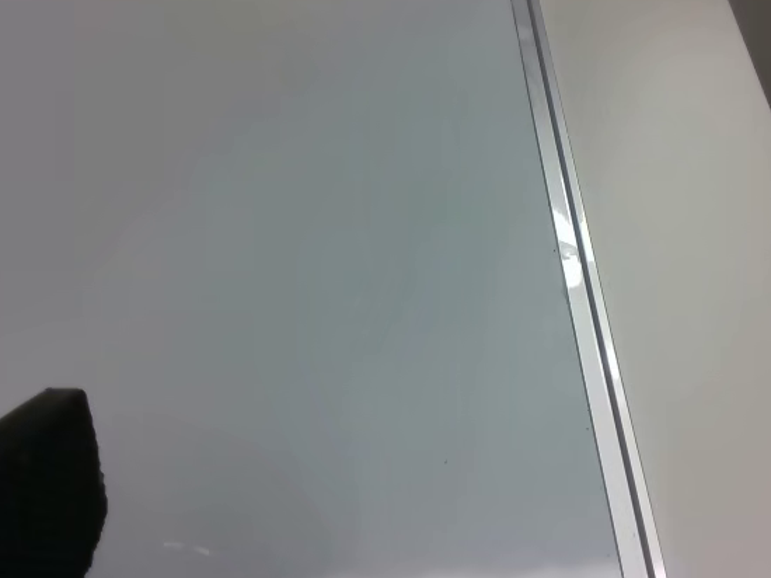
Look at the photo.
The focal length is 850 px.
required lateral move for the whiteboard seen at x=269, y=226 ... Left.
